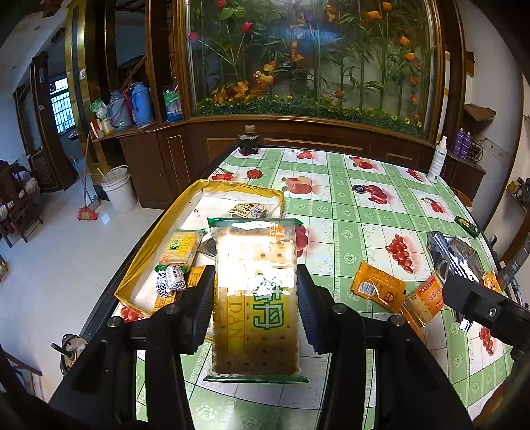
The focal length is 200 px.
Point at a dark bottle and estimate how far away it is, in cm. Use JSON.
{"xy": [248, 141], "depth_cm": 62.7}
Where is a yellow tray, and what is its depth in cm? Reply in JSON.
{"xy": [156, 242], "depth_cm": 30.9}
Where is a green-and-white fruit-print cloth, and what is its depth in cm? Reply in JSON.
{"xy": [348, 205], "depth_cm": 42.0}
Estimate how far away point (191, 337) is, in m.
0.07
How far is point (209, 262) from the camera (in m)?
0.31
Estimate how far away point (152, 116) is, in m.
1.34
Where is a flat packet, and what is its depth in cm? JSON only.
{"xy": [248, 210], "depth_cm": 34.1}
